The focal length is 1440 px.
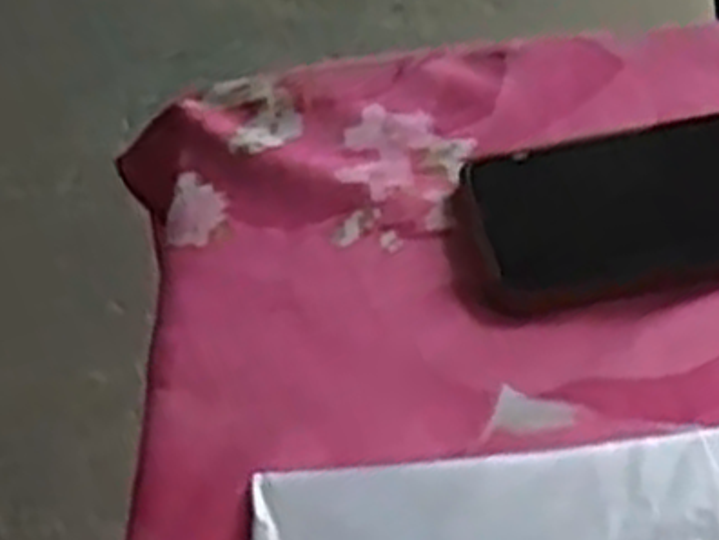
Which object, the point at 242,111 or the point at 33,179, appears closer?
the point at 242,111

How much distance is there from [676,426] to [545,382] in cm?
4.3

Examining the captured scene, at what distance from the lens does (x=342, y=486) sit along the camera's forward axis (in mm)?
416

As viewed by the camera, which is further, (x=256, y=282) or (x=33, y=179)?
(x=33, y=179)

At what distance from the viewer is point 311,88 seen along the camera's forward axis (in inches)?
21.53

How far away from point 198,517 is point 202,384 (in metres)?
0.054

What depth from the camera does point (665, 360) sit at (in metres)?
0.434

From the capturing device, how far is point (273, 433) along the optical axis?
0.433 metres

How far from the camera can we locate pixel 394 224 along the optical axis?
496 millimetres

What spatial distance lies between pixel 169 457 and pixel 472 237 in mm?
125

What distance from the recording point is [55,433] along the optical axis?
4.125ft

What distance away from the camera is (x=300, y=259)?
49.3cm

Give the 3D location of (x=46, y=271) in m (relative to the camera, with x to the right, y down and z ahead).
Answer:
(-0.265, 0.002, 1.233)

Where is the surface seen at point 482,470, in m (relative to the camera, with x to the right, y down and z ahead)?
(0.035, 0.058, 0.414)

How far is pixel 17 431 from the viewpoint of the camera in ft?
4.134

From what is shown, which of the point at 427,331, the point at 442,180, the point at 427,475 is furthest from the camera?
the point at 442,180

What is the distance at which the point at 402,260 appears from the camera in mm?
485

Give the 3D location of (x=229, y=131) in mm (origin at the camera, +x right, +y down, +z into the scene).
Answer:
(-49, -52, 542)

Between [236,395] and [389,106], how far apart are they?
0.142 m

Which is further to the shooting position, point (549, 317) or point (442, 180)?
point (442, 180)

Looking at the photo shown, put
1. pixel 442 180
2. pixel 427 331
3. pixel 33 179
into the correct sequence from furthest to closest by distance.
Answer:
pixel 33 179, pixel 442 180, pixel 427 331

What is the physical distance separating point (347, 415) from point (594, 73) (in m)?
0.179
